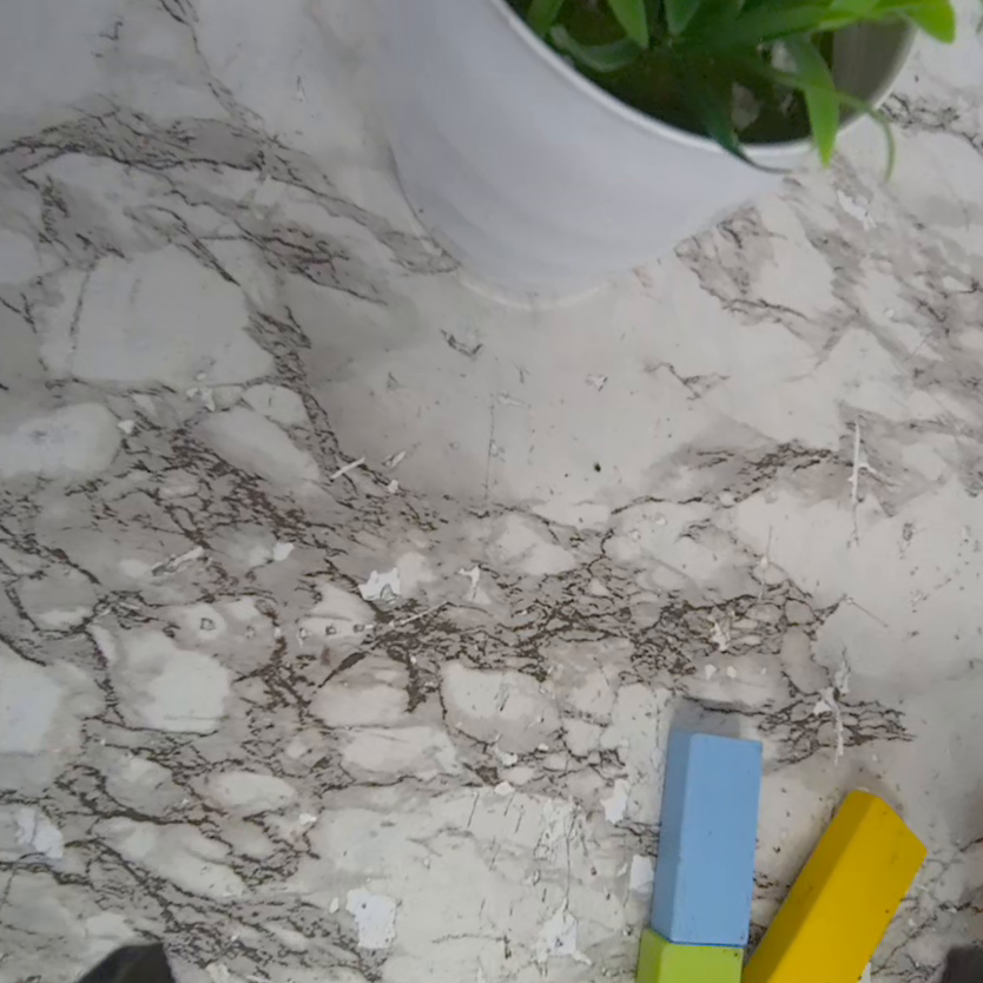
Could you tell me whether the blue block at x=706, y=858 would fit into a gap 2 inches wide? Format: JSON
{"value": true}
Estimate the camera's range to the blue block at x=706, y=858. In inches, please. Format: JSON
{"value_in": 10.0}
